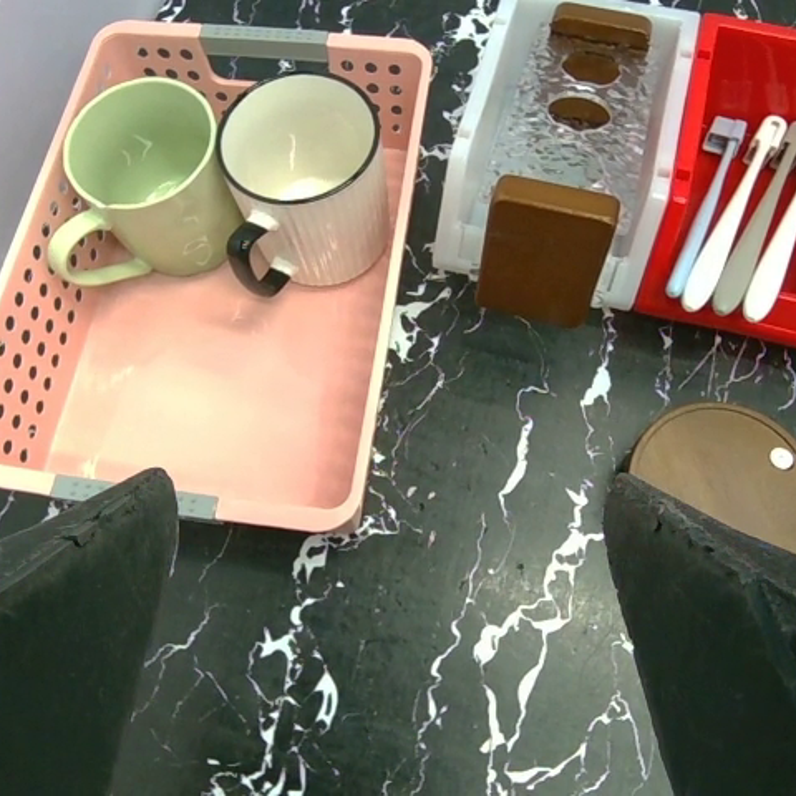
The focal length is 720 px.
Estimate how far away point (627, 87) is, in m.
0.404
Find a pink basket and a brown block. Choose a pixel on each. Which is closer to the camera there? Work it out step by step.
Pink basket: pixel (209, 382), depth ~ 43.5 cm
Brown block: pixel (551, 223), depth ~ 33.6 cm
Compare the depths: 33.6 < 43.5
Closer: brown block
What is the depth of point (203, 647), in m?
0.383
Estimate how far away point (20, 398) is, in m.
0.398
